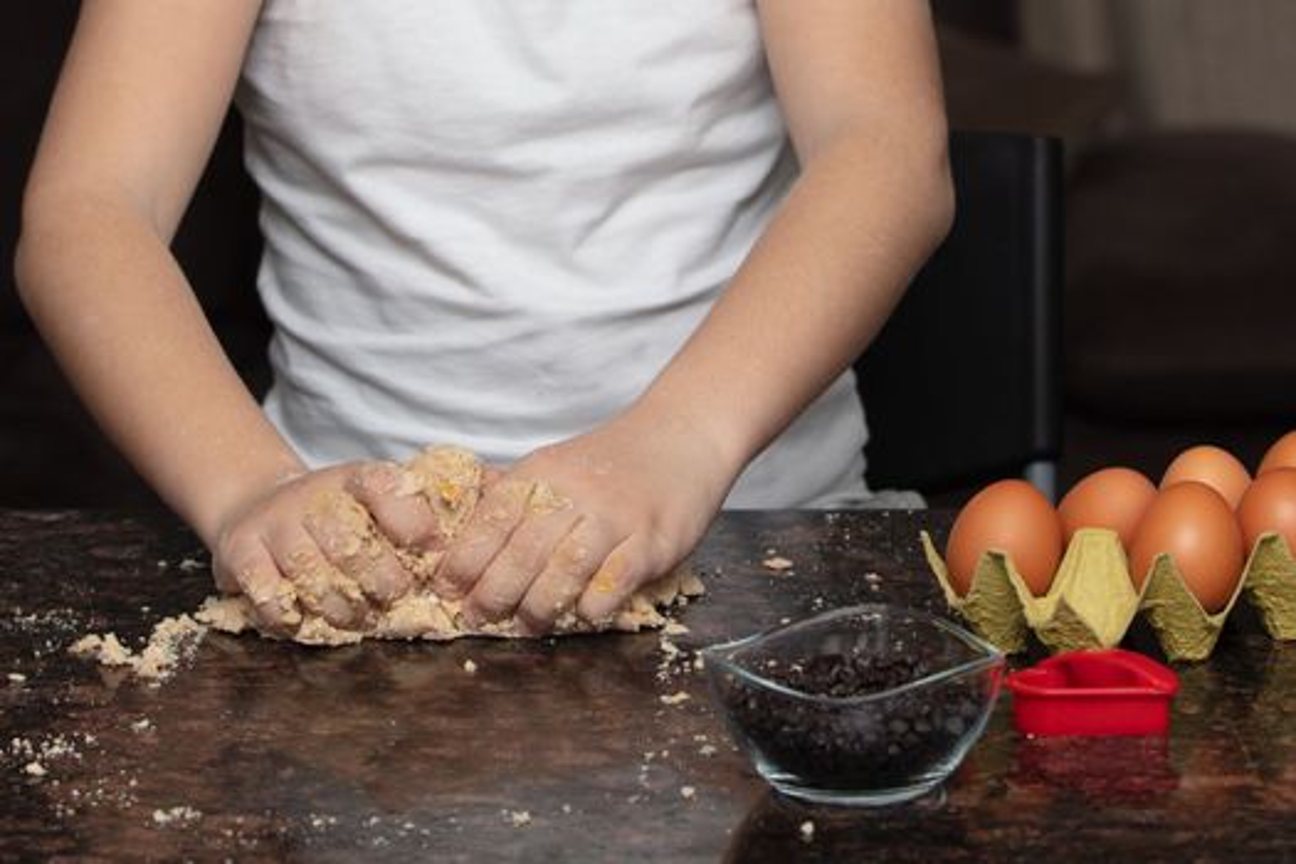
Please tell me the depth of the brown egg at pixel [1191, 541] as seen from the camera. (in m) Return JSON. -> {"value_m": 1.479}
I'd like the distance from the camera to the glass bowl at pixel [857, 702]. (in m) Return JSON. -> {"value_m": 1.312}
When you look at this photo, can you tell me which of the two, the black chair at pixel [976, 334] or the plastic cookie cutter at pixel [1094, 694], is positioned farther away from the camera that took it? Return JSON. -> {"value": "black chair"}
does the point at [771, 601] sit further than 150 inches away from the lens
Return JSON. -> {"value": false}
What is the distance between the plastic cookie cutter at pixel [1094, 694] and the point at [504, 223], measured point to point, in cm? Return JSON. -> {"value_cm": 61.2}
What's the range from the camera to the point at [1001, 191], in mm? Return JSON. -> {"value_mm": 2090}
